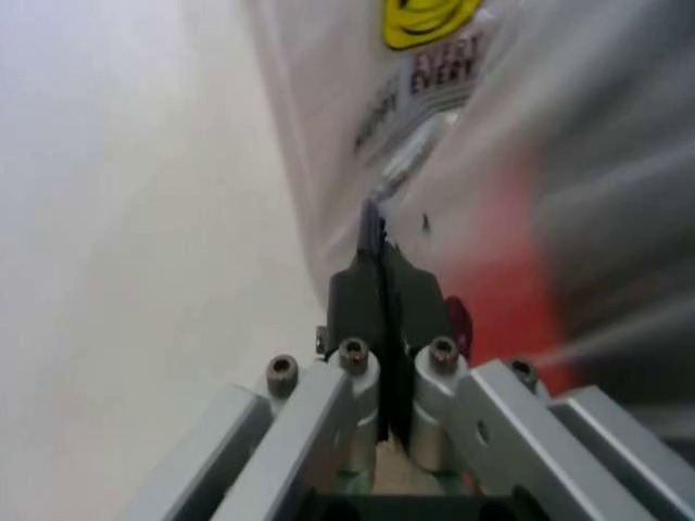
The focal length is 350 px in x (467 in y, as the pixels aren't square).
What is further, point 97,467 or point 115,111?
point 97,467

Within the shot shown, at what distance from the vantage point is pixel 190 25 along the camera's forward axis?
25.2cm

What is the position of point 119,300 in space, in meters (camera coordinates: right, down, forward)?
(-0.200, 0.025, 0.312)

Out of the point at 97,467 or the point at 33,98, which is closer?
the point at 33,98

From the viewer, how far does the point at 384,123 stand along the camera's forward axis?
332mm

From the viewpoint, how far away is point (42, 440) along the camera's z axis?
33.3 cm

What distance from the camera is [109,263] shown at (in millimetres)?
294

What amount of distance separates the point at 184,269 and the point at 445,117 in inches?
11.14

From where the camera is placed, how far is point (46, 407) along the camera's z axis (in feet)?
1.06

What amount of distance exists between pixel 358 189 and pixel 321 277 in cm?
6.9

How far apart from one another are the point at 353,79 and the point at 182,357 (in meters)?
0.27

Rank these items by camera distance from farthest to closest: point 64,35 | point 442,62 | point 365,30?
point 442,62, point 365,30, point 64,35

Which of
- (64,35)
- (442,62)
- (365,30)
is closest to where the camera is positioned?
(64,35)

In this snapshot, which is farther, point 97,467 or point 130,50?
point 97,467

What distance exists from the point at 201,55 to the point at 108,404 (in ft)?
0.90

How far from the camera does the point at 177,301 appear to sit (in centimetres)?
33.9

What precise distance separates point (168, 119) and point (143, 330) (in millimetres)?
157

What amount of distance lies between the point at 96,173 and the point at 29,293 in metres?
0.09

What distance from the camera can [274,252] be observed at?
0.37 m

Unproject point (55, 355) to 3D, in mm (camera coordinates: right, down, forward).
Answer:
(-252, 61, 305)

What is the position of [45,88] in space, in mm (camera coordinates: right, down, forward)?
(-197, -86, 229)

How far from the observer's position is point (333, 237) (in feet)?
1.02

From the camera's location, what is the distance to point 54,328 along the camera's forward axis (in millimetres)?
295
